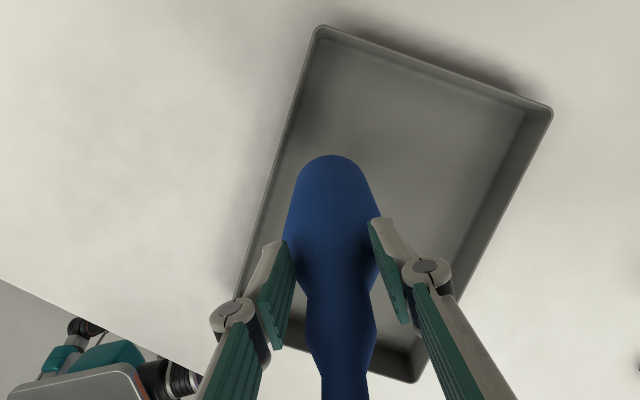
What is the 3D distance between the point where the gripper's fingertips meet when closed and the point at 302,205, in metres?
0.051

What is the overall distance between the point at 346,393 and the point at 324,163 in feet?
0.646

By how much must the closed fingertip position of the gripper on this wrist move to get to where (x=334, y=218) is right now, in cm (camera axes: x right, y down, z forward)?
(0.2, -2.2, 2.1)

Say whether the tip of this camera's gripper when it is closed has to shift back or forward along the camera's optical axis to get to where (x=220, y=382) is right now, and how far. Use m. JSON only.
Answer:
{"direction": "back", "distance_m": 0.075}

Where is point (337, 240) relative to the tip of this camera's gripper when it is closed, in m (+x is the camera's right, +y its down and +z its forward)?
(0.003, -0.011, 0.008)

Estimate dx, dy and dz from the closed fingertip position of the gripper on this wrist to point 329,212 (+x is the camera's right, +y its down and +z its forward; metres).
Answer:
(-0.001, -0.025, 0.025)

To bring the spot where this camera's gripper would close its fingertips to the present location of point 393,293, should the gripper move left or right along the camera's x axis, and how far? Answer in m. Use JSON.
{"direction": "right", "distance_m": 0.022}

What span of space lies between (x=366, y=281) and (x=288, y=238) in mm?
57

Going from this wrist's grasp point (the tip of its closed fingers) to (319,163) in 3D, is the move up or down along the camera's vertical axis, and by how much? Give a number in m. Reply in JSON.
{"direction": "up", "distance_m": 0.063}

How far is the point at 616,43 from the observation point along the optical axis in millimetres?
350

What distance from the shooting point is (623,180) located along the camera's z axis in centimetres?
38.7

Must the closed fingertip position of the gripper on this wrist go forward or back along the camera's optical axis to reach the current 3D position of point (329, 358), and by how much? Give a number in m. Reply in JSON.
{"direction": "back", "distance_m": 0.047}

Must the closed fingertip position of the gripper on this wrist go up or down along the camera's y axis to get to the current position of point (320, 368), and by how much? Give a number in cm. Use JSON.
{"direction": "down", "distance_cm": 2.9}

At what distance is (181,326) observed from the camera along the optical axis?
0.457 meters

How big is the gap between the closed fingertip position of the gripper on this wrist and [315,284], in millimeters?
15

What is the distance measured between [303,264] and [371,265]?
1.40 inches

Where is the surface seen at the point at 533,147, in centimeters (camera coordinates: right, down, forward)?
(20.9, -5.1, 33.5)

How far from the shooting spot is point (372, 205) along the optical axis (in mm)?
216

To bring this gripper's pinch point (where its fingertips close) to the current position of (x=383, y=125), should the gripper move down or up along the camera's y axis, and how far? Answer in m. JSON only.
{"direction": "up", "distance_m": 0.114}

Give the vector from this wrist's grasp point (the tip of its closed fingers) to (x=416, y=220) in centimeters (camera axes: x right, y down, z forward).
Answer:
(10.8, -0.8, 23.5)
